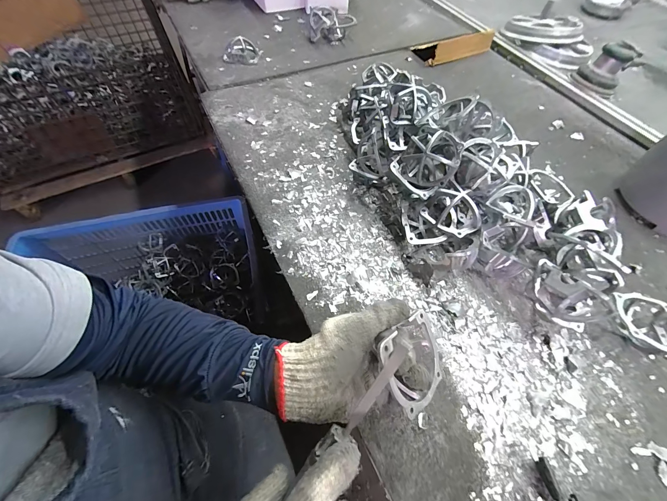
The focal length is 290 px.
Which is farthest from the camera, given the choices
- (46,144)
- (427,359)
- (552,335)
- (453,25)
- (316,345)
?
(46,144)

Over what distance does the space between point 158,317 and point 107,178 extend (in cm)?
149.7

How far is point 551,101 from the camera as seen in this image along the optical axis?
2.327 ft

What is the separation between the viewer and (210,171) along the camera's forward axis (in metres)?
1.521

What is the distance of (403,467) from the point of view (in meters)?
0.311

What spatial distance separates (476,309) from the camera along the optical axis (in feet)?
1.352

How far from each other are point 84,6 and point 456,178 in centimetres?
230.0

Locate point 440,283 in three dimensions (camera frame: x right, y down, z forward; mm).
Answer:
(161, 50, 434)

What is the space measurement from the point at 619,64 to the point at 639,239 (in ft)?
1.640

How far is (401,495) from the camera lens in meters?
0.298

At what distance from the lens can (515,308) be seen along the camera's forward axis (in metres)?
0.416

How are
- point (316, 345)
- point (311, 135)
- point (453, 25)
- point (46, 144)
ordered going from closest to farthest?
point (316, 345) → point (311, 135) → point (453, 25) → point (46, 144)

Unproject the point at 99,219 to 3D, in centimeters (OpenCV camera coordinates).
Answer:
(-71.7, -9.4, 88.2)

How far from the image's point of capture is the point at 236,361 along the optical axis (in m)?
0.282

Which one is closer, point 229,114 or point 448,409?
point 448,409

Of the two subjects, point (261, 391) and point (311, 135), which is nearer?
point (261, 391)

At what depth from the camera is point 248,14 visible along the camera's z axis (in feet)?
2.956

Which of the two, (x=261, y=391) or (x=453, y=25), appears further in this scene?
(x=453, y=25)

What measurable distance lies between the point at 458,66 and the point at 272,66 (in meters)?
0.494

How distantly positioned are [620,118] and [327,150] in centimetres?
70.2

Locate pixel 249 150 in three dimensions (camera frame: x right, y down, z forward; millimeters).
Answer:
(-165, -196, 569)

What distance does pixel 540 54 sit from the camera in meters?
0.795

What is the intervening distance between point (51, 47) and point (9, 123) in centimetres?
60.9
